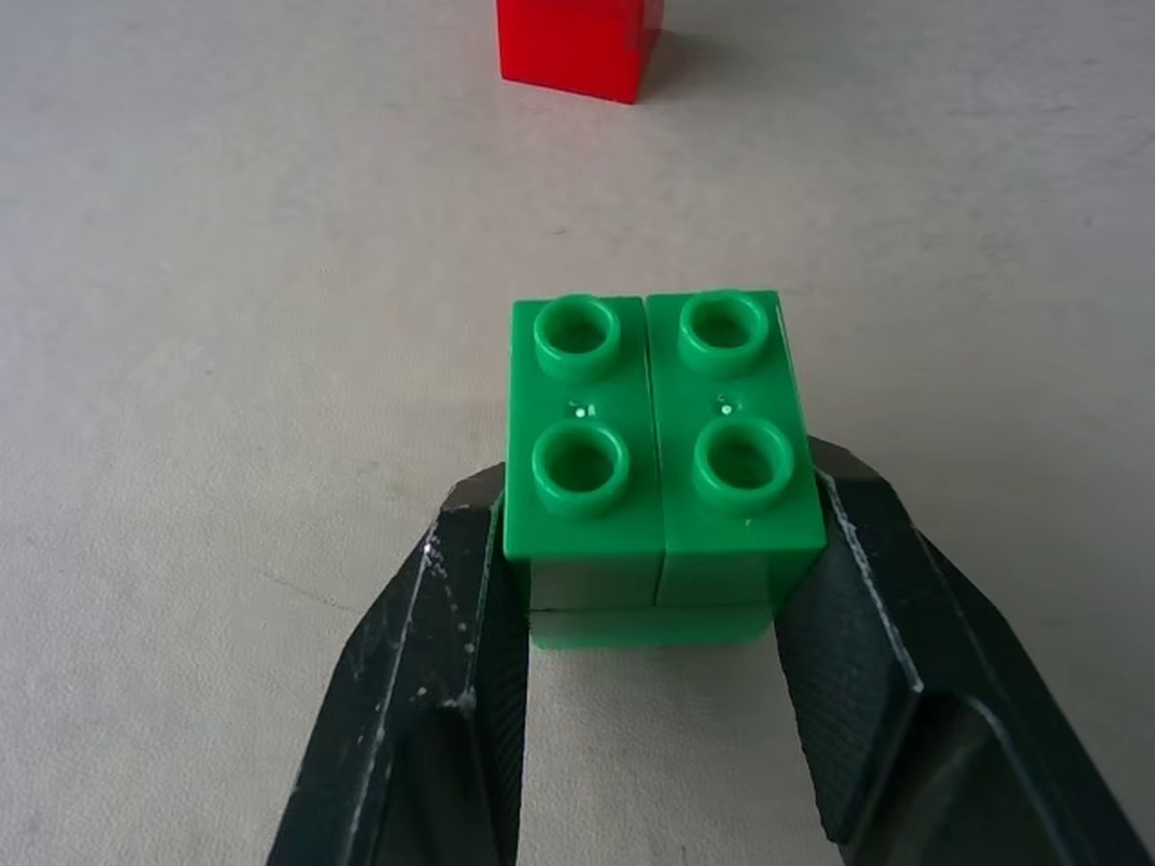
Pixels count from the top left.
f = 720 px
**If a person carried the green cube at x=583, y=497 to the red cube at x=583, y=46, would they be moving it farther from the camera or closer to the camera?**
farther

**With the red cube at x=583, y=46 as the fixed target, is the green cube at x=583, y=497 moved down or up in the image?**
up

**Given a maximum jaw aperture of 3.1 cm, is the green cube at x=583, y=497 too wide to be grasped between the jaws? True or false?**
false

